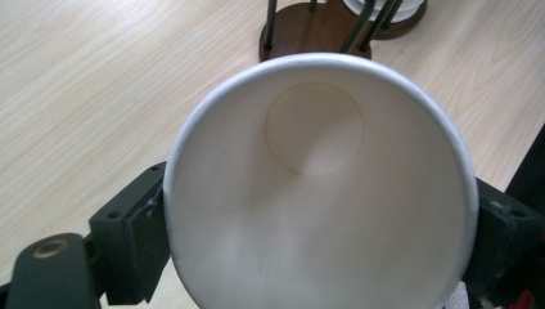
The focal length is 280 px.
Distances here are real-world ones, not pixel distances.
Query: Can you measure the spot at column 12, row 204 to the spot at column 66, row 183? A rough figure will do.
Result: approx. 4 cm
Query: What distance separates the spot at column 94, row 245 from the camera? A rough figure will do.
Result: approx. 6 cm
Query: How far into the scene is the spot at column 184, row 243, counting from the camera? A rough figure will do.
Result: approx. 8 cm
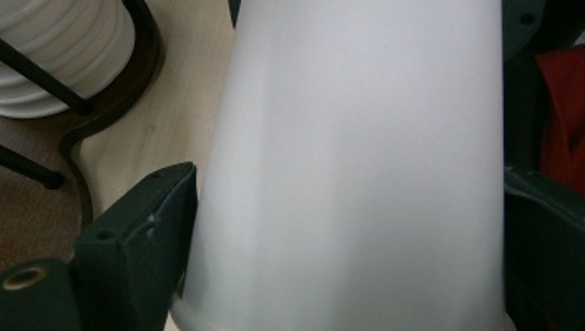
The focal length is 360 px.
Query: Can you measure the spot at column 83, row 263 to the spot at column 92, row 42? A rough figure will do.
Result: approx. 13 cm
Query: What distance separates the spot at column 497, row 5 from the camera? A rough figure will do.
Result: approx. 7 cm
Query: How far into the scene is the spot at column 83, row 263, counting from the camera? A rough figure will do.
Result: approx. 6 cm
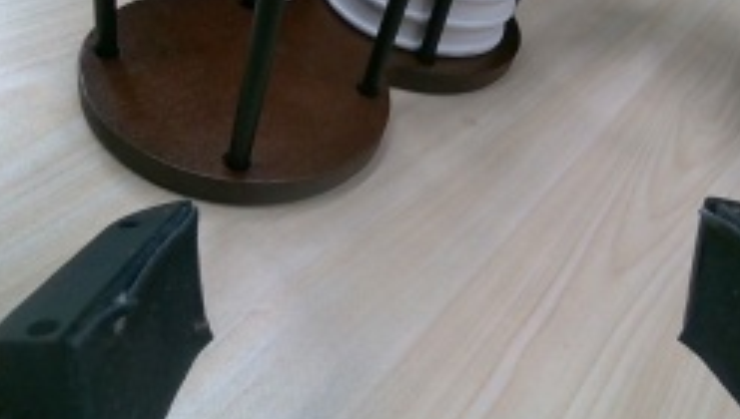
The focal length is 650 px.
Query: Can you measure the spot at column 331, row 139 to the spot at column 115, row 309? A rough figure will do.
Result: approx. 15 cm
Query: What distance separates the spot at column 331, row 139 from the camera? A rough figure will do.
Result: approx. 22 cm
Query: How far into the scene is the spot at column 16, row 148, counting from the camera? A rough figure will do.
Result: approx. 20 cm
